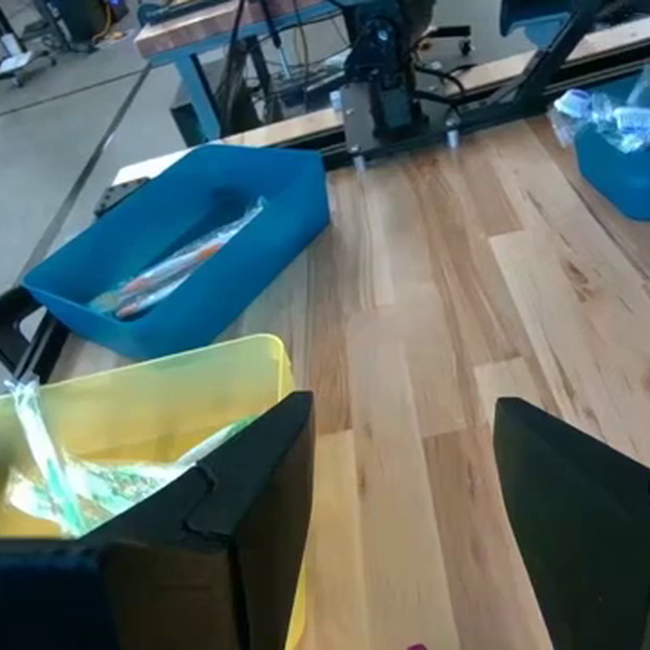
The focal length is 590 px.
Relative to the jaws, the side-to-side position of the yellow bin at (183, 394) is thirteen centimetres to the left.
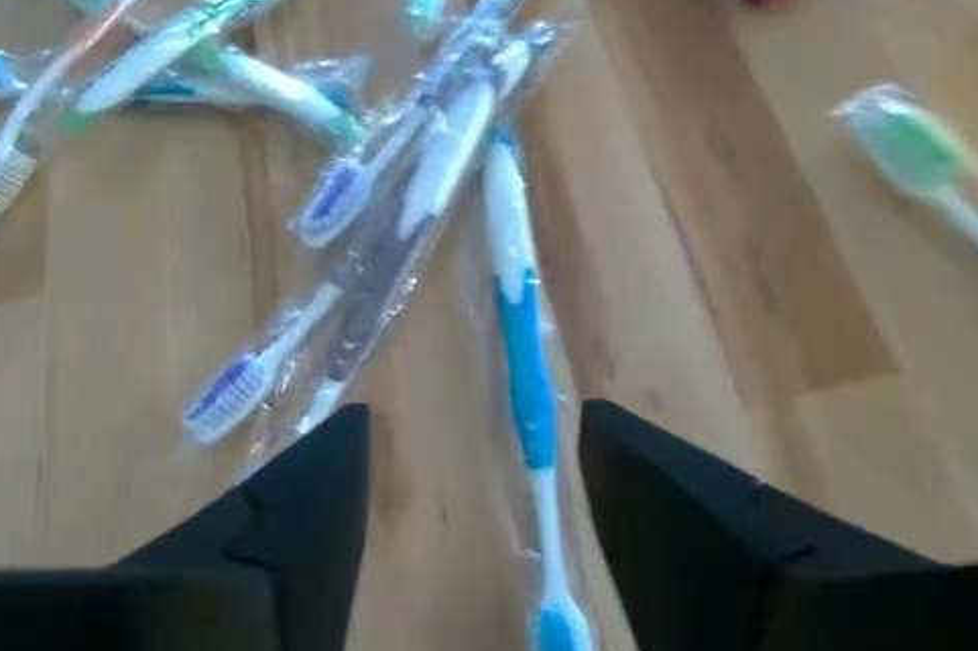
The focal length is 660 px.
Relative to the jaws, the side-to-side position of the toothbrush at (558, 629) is two centimetres to the right.
